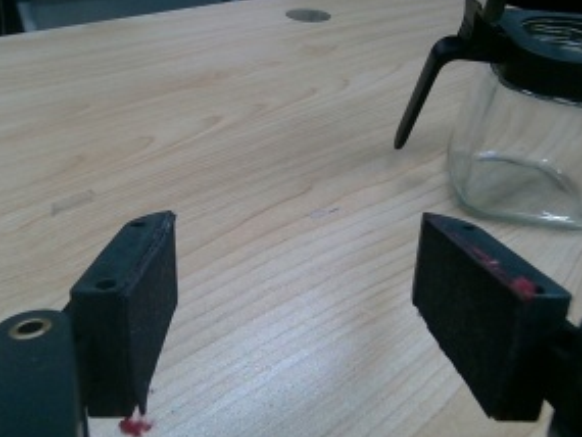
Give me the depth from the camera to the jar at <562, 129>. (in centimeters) 19.7
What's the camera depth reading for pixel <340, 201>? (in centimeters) 23.3
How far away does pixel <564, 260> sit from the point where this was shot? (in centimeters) 21.3
